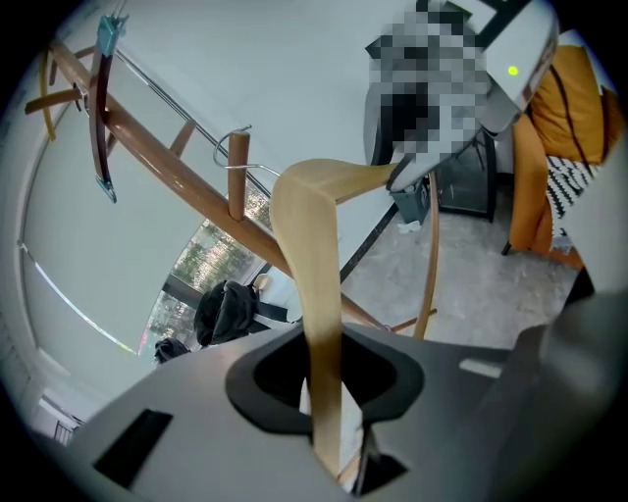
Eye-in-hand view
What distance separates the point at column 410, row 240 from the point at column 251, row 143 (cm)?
106.4 cm
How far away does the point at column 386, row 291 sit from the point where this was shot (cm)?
80.7 cm
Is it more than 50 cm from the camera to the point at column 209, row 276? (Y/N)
Y
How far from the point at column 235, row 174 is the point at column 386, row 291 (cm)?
90.5 cm
